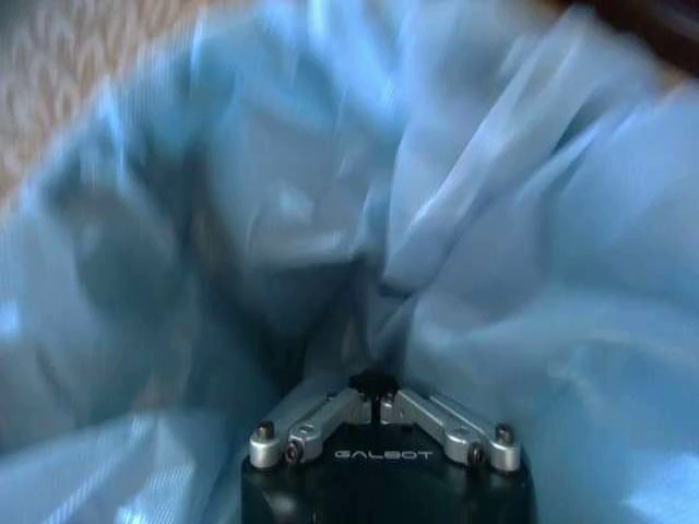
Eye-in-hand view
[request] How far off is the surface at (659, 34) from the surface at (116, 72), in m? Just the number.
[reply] 0.631
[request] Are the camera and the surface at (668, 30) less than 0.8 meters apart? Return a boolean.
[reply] true
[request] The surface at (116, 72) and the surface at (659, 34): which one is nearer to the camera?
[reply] surface at (659, 34)
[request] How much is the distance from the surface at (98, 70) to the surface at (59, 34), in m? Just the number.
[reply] 0.085
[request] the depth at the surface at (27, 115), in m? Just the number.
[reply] 0.462
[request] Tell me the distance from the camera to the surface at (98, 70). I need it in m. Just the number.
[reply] 0.467
